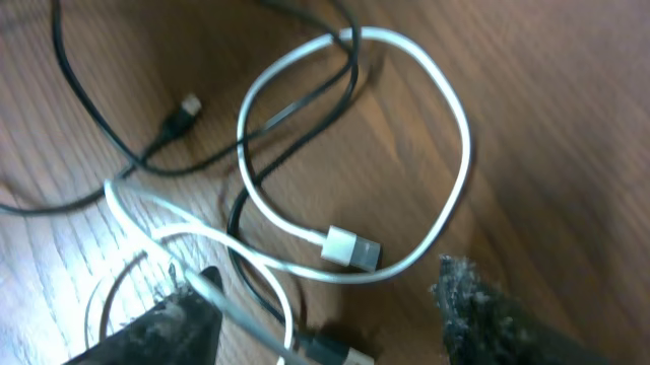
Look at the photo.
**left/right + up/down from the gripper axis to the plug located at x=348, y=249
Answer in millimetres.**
Right by 13 millimetres and down by 25 millimetres.

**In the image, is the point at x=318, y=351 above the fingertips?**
No.

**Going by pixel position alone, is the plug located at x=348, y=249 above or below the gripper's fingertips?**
Above.

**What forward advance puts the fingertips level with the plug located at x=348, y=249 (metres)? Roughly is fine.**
0.06 metres.

